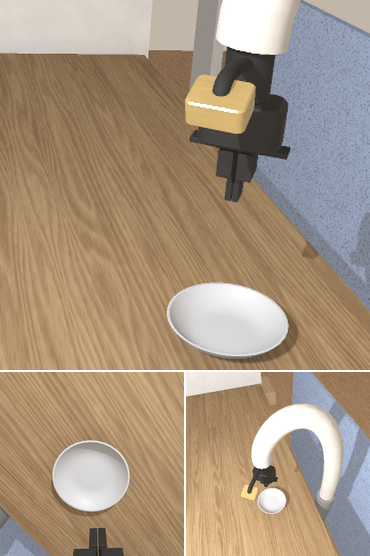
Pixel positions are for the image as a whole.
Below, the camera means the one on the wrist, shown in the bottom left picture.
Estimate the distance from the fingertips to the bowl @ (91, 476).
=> About 17.5cm.
